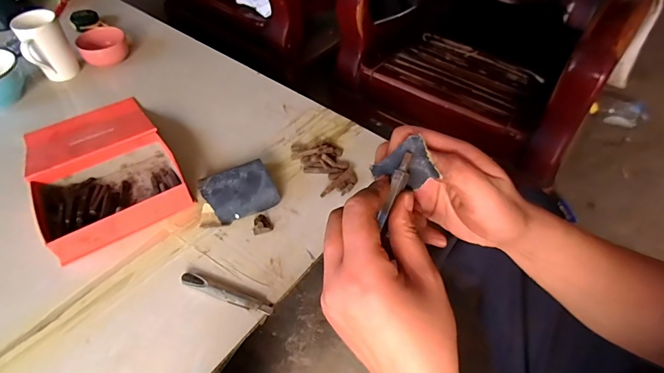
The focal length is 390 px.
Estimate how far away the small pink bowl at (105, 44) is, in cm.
89.2
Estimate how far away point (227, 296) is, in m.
0.550
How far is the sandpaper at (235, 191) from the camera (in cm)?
65.1
